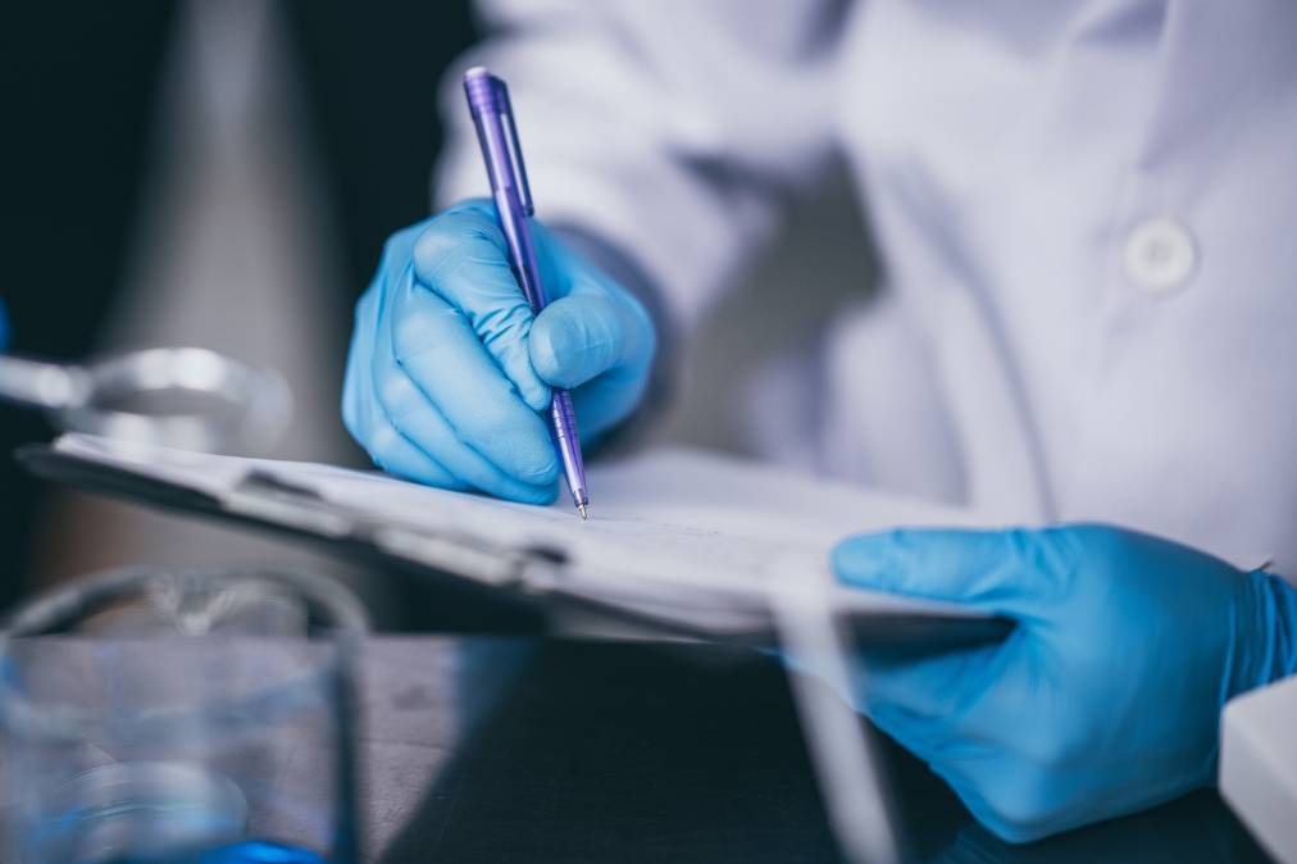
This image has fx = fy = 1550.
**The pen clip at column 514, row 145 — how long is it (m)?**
It's about 0.042 meters long.

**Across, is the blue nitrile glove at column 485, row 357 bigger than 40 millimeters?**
yes

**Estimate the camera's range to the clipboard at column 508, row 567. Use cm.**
Close to 36.7 centimeters.

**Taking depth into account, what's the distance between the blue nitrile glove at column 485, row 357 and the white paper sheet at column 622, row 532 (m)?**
The distance is about 0.093 meters.

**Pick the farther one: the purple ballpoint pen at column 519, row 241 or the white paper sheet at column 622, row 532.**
My answer is the purple ballpoint pen.

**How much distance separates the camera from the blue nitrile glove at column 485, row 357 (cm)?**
Close to 46.9 centimeters.

